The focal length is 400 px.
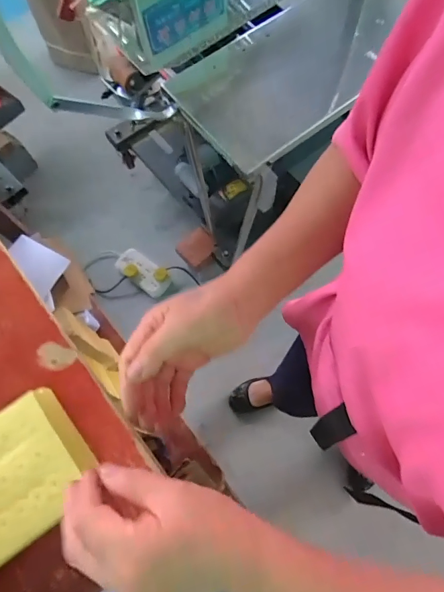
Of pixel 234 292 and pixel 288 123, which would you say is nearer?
pixel 234 292

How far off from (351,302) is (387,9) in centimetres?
86.5

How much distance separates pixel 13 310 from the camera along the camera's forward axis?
0.475m

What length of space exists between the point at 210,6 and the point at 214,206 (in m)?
0.504

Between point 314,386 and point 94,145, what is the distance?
55.27 inches

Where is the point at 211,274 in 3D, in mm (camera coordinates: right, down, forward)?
(-34, -71, 1306)

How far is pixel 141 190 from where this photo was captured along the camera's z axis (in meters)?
1.549

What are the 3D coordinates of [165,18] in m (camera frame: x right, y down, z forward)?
(-0.136, -0.665, 0.960)

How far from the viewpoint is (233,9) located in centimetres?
108.2

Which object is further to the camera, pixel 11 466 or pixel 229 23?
pixel 229 23

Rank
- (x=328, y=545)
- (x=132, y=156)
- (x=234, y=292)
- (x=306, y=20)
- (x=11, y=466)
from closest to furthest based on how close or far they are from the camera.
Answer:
1. (x=234, y=292)
2. (x=11, y=466)
3. (x=306, y=20)
4. (x=328, y=545)
5. (x=132, y=156)

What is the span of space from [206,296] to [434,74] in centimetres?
21.1

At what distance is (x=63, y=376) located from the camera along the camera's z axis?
454 mm

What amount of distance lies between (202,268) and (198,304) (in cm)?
95.7

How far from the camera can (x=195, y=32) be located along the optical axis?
1055 millimetres

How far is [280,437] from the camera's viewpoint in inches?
48.98

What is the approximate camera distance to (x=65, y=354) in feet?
1.509

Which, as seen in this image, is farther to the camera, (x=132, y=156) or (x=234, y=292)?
(x=132, y=156)

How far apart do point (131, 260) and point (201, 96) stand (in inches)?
28.06

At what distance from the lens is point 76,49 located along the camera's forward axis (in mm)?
1662

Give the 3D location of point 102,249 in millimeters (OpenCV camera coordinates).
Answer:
(-429, -168, 1442)

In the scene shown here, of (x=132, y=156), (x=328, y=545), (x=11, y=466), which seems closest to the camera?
(x=11, y=466)

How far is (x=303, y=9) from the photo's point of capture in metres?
0.814
